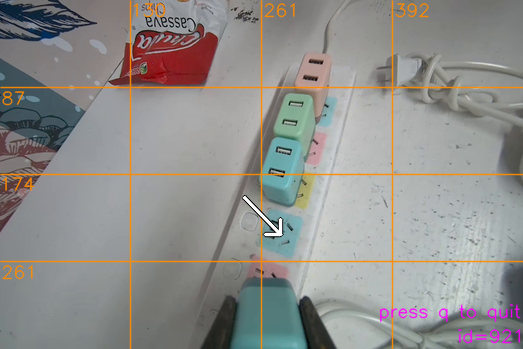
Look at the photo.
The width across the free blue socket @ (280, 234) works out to 34 mm.
